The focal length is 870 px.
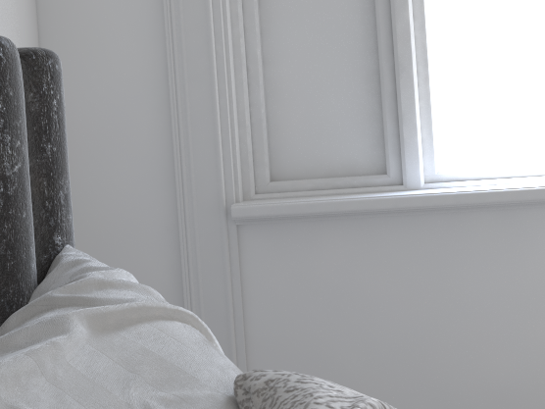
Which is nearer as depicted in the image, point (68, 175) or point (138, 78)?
point (68, 175)

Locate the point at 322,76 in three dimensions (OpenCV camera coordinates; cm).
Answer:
(16, -40, 273)

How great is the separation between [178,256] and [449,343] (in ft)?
2.78

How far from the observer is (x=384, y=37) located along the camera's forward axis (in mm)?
2646

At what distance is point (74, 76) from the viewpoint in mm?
2648

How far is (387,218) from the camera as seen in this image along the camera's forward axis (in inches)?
102

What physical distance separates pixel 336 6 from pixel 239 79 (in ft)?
1.27

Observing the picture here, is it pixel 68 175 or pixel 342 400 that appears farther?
pixel 68 175

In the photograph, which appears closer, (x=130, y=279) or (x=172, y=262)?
(x=130, y=279)

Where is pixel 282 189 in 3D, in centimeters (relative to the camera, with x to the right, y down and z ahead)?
(3, -5, 271)

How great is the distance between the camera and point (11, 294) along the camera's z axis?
1108mm

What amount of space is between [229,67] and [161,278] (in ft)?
2.22

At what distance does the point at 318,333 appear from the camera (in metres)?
2.64

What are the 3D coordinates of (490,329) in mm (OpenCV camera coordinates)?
(638, 362, 2591)

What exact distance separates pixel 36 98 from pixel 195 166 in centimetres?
138

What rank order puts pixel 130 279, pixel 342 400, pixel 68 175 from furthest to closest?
pixel 68 175 > pixel 130 279 > pixel 342 400

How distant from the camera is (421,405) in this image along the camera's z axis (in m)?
2.63

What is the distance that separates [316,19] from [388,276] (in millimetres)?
829

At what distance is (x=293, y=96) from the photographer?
9.00ft

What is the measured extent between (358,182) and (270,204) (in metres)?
0.32

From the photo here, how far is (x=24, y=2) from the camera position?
2.54m

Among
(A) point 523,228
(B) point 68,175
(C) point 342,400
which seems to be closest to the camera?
(C) point 342,400

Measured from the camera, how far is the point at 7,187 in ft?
3.62
